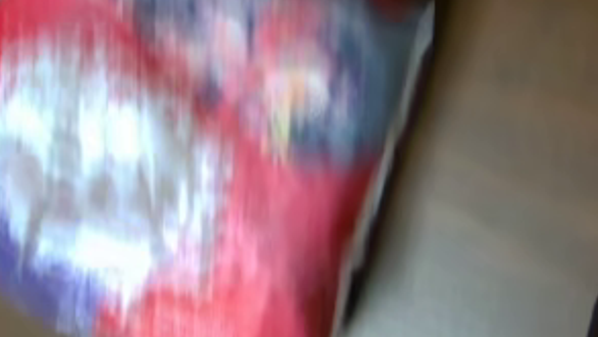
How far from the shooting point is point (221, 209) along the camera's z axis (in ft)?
0.510

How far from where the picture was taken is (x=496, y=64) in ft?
0.599

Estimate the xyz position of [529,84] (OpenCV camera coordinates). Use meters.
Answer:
(0.060, -0.022, 0.181)

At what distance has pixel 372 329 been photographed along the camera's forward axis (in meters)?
0.216

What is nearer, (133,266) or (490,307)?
(133,266)

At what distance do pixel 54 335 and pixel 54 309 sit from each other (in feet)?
0.343

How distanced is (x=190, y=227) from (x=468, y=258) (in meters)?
0.085

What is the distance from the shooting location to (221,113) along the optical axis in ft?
0.492

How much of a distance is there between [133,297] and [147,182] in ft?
0.108

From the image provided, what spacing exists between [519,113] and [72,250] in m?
0.125

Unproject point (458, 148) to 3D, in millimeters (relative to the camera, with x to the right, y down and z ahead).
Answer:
(44, -6, 192)

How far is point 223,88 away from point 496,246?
0.310 feet

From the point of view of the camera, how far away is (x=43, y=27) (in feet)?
0.523

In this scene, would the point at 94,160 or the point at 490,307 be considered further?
the point at 490,307

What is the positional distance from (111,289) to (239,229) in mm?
43

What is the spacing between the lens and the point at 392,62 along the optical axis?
0.474 ft

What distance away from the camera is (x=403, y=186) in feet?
0.660

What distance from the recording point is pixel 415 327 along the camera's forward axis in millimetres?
210

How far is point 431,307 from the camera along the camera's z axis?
0.677ft

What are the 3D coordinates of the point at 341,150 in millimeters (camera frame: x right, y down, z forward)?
(9, -4, 147)
